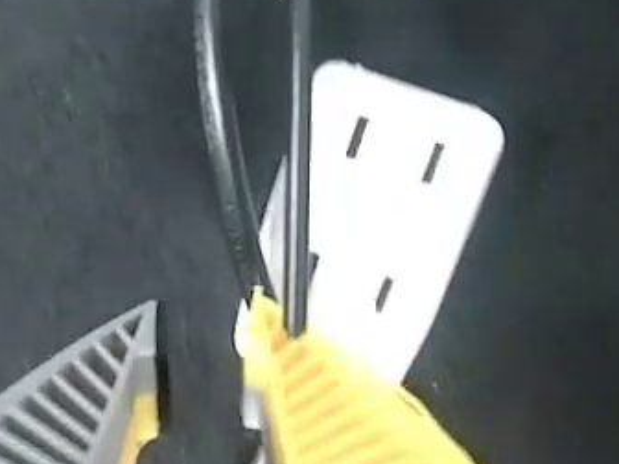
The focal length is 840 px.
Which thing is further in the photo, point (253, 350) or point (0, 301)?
point (0, 301)

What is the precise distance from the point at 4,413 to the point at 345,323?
54mm

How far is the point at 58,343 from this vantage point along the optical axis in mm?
154

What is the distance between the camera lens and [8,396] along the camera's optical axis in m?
0.10

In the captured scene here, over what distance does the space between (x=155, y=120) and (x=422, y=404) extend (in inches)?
2.74

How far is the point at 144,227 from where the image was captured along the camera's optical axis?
149 mm

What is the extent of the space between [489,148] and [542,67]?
0.085 ft

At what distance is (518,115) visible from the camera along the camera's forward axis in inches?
5.66

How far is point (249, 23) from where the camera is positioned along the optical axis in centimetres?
14.1

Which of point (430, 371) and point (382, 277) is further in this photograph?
point (430, 371)

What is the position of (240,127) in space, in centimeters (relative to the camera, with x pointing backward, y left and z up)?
(-14.5, 1.2, 1.8)

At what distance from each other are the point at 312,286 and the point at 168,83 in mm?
44

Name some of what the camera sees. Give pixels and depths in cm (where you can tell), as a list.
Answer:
- stray cord (220, 98)
- white two-outlet block (400, 199): 12.7 cm

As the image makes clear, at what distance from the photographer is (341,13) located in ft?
0.46

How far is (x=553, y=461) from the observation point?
6.17 inches

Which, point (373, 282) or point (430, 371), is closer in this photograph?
point (373, 282)

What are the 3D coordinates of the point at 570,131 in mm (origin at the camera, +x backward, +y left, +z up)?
(-144, -43, 17)

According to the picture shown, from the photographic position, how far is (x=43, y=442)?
96 millimetres
